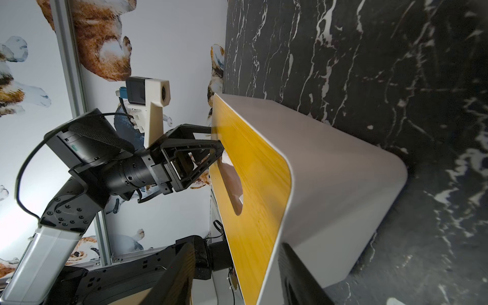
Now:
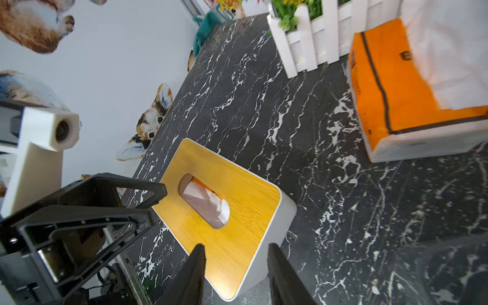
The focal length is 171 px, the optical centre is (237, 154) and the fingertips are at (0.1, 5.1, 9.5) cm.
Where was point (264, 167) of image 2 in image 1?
[319, 94]
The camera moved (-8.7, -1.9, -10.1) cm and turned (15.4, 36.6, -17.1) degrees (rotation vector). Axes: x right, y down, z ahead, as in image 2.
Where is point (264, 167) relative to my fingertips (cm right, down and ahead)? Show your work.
Same point in image 1: (319, 94)
Lens distortion: small
With the camera's turn undone = (319, 94) rotated by (-15.4, -36.6, 17.1) degrees = (209, 154)
Disparity in x = 209 - 264 = -55 px
Pixels from centre = 209 - 237 = -28 px
Depth = (focal length * move right - pixels from centre * move ahead) / disparity = (171 * (-8.7) - (-28) * (-10.1)) / (-55) = (-1487.7 - 282.8) / (-55) = -1770.5 / (-55) = 32.2 cm
Right of the camera ≈ 5.3 cm
Down from the camera ≈ 2.2 cm
From the fingertips = (right, down, depth) - fingertips = (5.3, 2.2, 32.2) - (0.1, 5.1, 9.5) = (5.2, -2.9, 22.7) cm
If I closed now, would that point be between the fingertips? no
